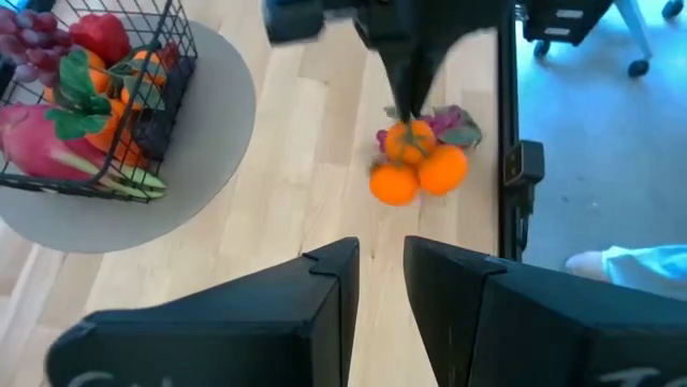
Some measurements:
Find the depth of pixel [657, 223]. It's roughly 1275 millimeters from the lens.
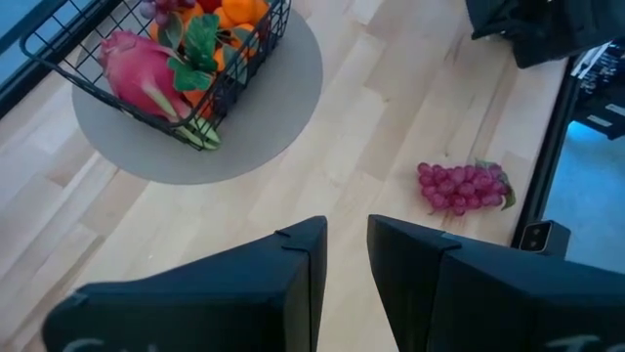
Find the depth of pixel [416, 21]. It's roughly 555 millimeters from the lens.
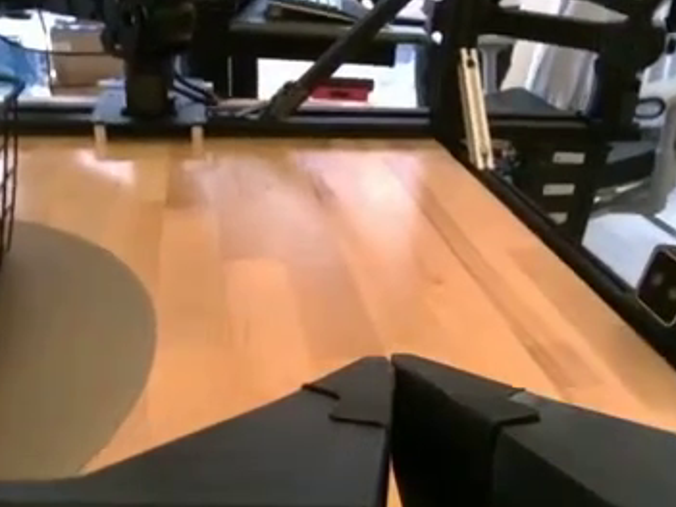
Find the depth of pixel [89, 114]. It's roughly 759 millimeters from the lens.
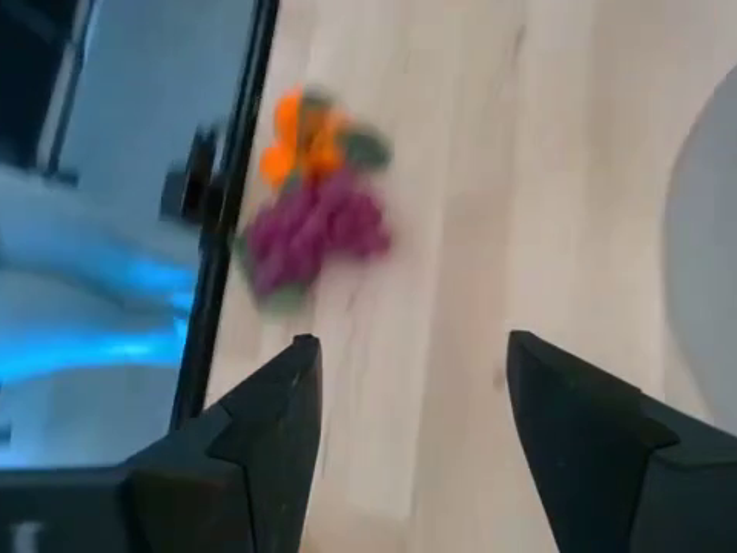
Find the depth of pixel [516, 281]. It's roughly 332 millimeters from the lens.
